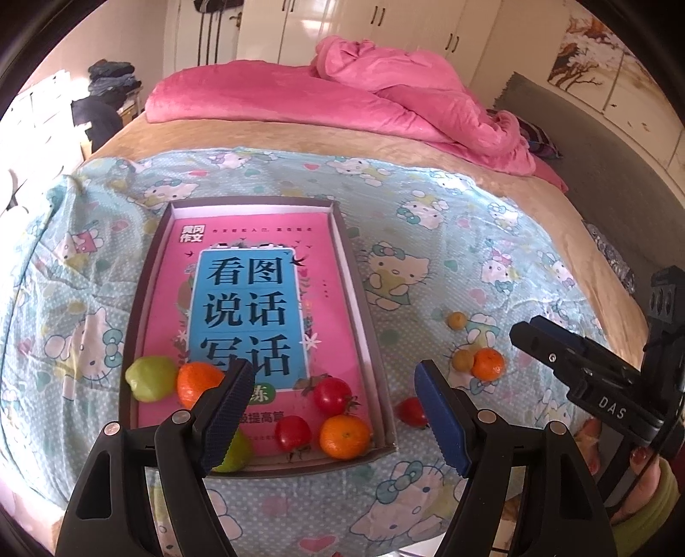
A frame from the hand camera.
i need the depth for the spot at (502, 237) 18.1 inches
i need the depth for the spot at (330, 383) 8.1 inches
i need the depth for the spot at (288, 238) 12.5 inches
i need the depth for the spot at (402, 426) 8.8 inches
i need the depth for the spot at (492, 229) 18.2 inches
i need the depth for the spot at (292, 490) 6.7 inches
